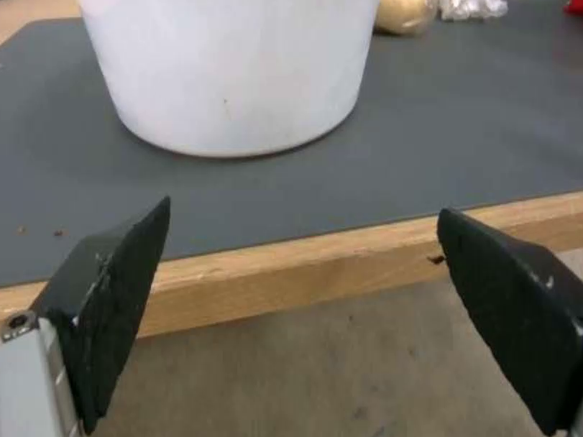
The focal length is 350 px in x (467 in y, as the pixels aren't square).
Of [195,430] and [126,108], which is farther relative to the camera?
[195,430]

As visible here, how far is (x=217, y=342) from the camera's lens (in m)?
1.043

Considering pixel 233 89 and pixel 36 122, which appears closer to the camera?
pixel 233 89

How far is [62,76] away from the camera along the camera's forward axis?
29.8cm

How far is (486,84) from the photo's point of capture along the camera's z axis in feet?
0.986

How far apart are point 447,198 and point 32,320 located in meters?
0.187

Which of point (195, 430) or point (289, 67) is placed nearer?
point (289, 67)

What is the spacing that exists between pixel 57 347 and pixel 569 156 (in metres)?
0.276

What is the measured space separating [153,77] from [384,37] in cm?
28.4

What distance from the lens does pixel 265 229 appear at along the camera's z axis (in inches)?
6.80

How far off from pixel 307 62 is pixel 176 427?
0.877 metres

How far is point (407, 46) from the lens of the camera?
36.7cm

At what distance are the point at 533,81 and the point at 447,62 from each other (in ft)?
0.229

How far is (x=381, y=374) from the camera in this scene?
3.207 ft

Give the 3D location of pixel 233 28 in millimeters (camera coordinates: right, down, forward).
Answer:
(-27, -66, 162)

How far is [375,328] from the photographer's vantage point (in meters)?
1.088

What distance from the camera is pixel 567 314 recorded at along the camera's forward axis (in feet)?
0.258

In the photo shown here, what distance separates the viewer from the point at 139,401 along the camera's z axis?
0.914 m

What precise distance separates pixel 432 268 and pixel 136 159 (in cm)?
17.7

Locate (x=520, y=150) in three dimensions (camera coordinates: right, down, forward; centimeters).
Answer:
(14.6, -3.2, 22.9)

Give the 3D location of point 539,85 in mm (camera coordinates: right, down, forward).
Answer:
(207, -83, 299)

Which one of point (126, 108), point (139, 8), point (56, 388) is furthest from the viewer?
point (126, 108)

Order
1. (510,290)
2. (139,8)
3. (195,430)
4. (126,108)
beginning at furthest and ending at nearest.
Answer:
(195,430)
(126,108)
(139,8)
(510,290)
